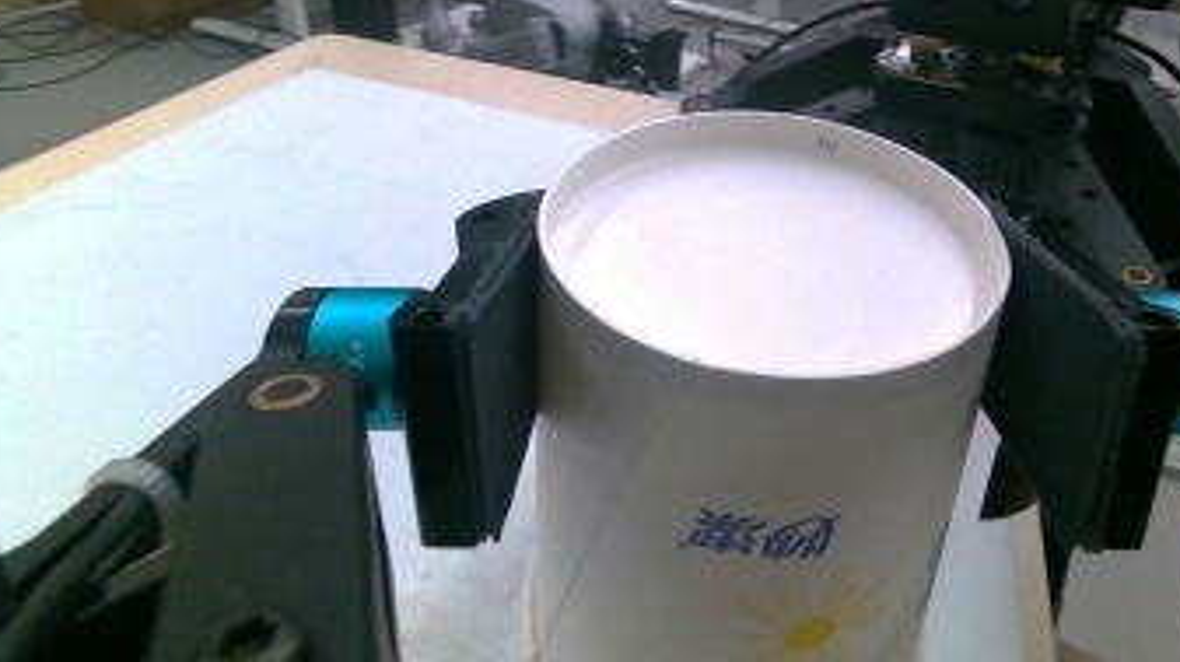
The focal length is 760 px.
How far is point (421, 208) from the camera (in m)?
0.430
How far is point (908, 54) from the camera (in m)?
0.189
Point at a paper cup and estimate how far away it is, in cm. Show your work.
Position in the image: (775, 281)
Edges: (543, 383), (977, 395)
Apparent size = sqrt((977 - 543)^2 + (395 - 383)^2) = 434 px
Real size: about 4.9 cm
Depth = focal length * real size / apparent size = 760 * 4.9 / 434 = 8.6 cm
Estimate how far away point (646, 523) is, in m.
0.083
